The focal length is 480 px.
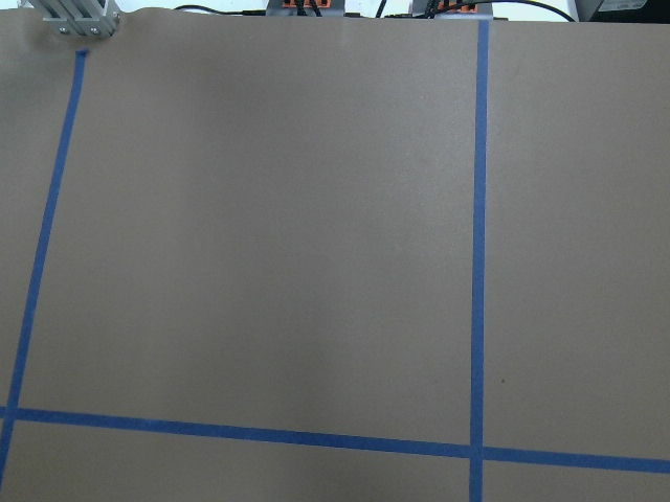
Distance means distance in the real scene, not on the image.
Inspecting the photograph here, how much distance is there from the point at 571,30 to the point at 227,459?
502 mm

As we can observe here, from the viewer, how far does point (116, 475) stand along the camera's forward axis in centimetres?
39.7

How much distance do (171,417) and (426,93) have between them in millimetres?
371

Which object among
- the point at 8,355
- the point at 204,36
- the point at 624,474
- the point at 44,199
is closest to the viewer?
the point at 624,474

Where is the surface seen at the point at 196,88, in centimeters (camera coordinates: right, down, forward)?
(-13.7, -15.9, 47.5)

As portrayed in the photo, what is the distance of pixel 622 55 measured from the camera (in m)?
0.456

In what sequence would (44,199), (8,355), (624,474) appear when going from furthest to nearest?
(44,199)
(8,355)
(624,474)

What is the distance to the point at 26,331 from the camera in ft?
1.410

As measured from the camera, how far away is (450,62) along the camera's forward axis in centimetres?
46.6

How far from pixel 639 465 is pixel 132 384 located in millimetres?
418

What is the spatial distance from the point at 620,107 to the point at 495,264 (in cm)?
19.2

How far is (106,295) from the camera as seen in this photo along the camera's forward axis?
43.3 cm

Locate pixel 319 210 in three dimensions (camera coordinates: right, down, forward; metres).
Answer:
(-0.014, -0.035, 0.440)

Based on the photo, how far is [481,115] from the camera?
0.452 meters

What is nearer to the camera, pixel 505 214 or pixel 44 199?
pixel 505 214

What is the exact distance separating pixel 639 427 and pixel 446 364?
6.20 inches

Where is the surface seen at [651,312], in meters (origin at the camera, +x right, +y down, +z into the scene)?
(0.265, 0.053, 0.403)

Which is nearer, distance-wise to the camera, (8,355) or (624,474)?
(624,474)

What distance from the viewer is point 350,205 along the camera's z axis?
439mm

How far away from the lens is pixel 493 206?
432 mm

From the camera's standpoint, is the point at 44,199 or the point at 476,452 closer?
the point at 476,452

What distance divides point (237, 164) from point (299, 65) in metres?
0.118

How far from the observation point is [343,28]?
48.1 cm
